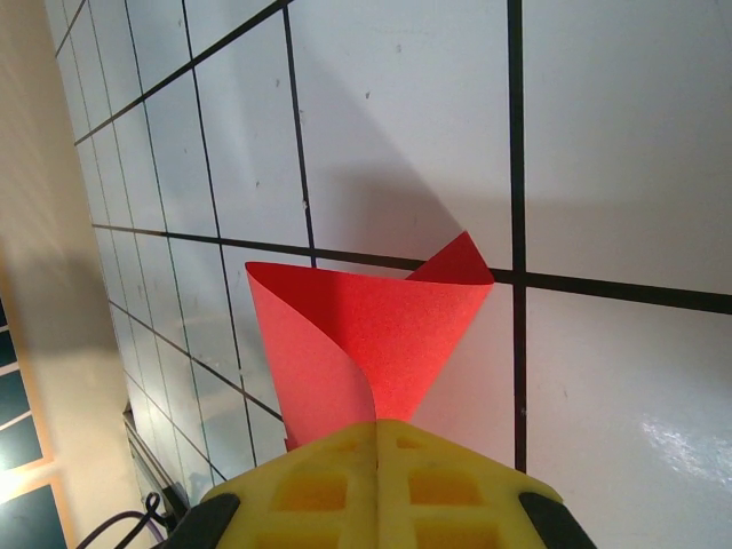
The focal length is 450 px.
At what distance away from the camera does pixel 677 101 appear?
8.7 centimetres

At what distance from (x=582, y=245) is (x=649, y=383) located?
35 mm

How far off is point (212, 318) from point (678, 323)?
0.907 ft

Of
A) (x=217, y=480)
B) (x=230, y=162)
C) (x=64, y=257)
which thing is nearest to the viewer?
(x=230, y=162)

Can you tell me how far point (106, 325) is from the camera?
2.207 feet

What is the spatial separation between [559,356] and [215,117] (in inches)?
8.28

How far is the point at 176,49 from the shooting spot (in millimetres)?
262

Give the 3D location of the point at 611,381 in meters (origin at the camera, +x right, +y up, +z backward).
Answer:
(0.060, -0.025, -0.109)

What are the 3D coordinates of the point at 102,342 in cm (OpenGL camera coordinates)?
(-39.5, -9.5, -67.3)

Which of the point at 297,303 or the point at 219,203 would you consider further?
the point at 219,203

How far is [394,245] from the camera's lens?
15.7cm

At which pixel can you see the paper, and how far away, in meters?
(366, 332), 0.123 meters

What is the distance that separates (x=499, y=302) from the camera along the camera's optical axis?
129 mm

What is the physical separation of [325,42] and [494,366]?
0.126m

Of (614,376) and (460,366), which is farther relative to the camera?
(460,366)

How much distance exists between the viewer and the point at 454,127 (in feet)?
0.419

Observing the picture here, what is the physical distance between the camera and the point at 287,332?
0.440ft

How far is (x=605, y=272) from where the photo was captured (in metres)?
0.105
